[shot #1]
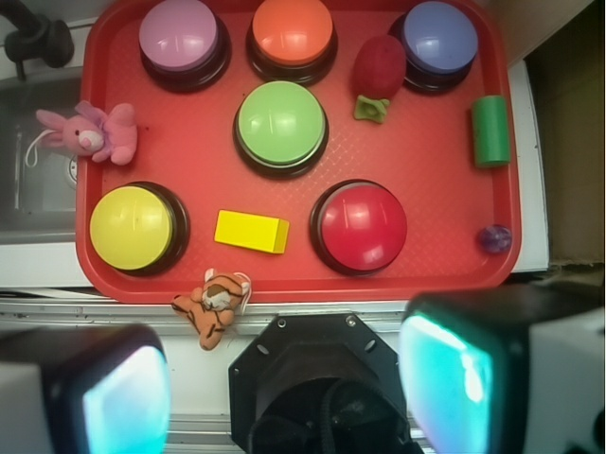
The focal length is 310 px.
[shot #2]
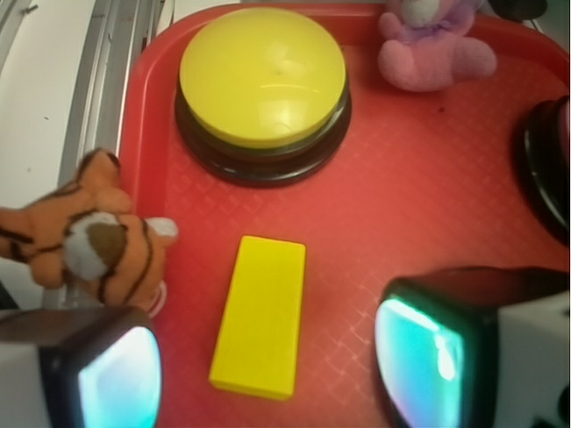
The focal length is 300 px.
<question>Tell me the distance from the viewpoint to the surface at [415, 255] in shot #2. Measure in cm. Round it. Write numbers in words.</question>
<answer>Thirteen centimetres</answer>
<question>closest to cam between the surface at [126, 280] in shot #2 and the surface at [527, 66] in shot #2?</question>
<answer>The surface at [126, 280] in shot #2</answer>
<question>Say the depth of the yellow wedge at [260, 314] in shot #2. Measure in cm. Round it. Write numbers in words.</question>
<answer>Eleven centimetres</answer>
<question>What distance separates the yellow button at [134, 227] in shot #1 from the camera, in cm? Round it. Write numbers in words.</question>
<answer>Twenty-five centimetres</answer>
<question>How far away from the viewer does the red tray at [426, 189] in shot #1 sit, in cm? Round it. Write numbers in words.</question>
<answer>Twenty-nine centimetres</answer>
